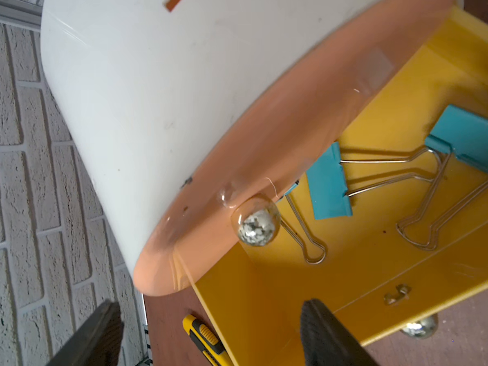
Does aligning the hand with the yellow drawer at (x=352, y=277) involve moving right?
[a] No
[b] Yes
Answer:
b
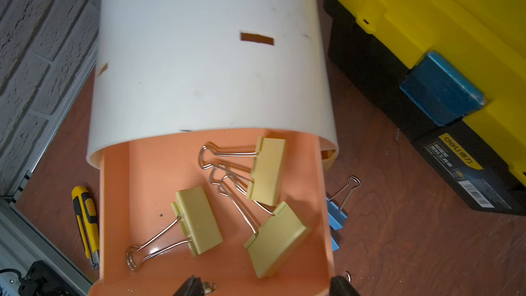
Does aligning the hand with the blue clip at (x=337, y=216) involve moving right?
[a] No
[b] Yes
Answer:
b
